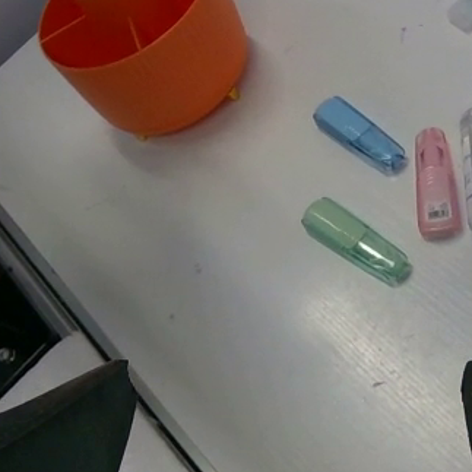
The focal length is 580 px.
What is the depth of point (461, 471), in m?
0.32
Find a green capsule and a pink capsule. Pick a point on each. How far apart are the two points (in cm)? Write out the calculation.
Green capsule: at (357, 238), depth: about 38.1 cm
Pink capsule: at (436, 199), depth: about 37.3 cm
Difference across the image: about 5.7 cm
Depth difference = 38.1 - 37.3 = 0.8 cm
Straight-line distance = sqrt(difference across the image^2 + depth difference^2) = sqrt(5.7^2 + 0.8^2) = 5.8 cm
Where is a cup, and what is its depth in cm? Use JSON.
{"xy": [146, 37], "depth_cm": 42.6}
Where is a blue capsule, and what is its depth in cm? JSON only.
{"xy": [360, 130], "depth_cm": 41.5}
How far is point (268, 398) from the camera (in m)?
0.37
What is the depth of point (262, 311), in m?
0.39
